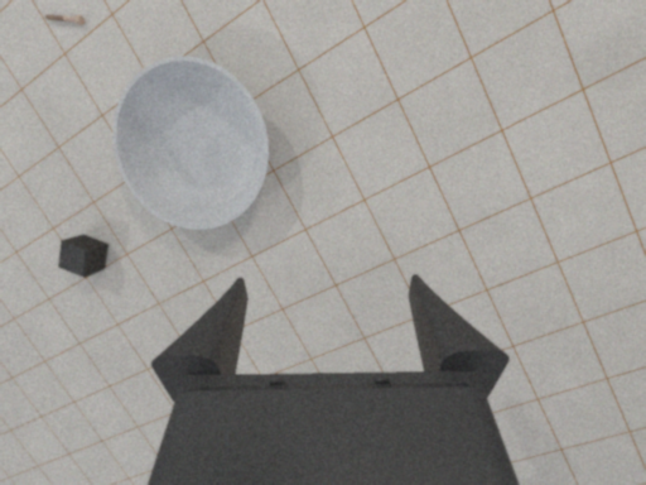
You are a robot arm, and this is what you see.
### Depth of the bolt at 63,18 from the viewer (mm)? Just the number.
275

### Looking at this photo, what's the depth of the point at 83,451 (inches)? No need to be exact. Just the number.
16

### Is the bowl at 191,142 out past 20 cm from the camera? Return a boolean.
true

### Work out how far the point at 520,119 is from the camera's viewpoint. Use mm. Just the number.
247

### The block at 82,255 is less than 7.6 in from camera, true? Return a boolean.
false

